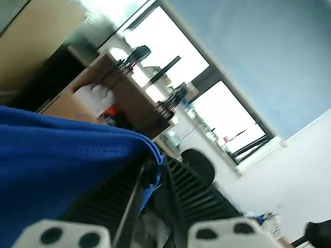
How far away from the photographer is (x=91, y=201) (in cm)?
9.0

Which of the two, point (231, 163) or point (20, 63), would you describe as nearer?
point (20, 63)

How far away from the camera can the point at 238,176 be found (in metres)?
2.720

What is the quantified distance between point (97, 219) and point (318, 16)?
9.110ft

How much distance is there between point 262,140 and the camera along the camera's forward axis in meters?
2.621

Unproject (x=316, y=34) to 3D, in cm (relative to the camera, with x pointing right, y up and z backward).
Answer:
(140.0, 86.4, -224.2)

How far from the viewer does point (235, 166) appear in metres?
2.711

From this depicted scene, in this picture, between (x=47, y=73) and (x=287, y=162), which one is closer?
(x=47, y=73)

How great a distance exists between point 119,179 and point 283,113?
2646mm

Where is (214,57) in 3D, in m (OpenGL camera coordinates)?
(0.442, 0.685, -2.381)

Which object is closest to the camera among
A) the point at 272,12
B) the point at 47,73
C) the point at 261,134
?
the point at 47,73

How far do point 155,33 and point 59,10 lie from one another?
1222mm

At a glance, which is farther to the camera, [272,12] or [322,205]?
[322,205]

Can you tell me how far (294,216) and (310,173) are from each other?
0.559 meters

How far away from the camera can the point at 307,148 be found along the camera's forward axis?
2572 mm

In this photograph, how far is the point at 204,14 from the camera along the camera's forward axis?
7.520 feet

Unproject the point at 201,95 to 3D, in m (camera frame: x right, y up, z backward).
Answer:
(0.341, 0.319, -2.569)

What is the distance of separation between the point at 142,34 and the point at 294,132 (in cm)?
190.5

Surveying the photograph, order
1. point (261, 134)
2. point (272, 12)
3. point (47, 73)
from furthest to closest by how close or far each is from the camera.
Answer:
point (261, 134) → point (272, 12) → point (47, 73)

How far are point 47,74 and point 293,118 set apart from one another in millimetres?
2378

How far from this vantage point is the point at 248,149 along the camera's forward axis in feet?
8.749

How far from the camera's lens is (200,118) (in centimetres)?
266.7

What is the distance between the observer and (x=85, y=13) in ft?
5.060
